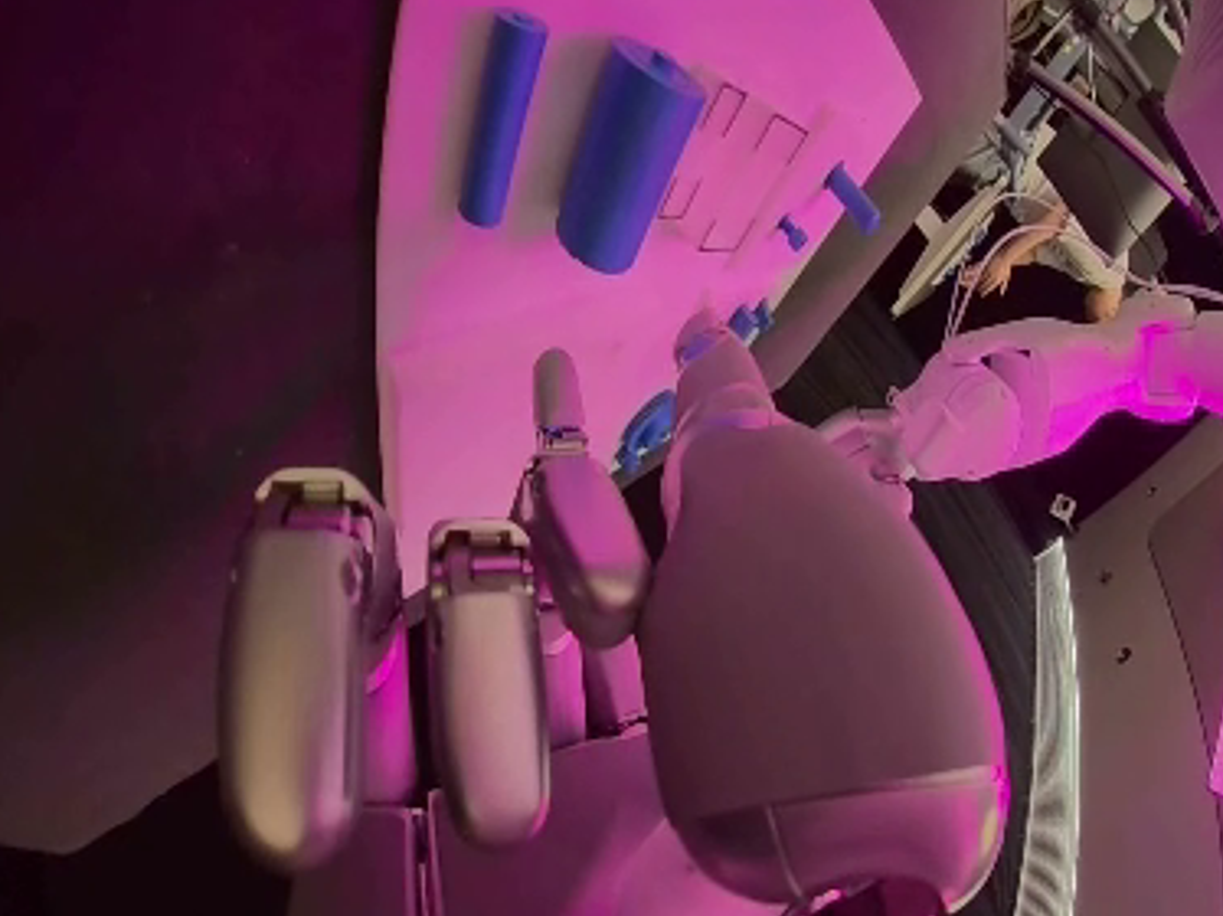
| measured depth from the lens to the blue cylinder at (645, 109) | 109 mm |
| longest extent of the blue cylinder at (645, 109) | 61 mm |
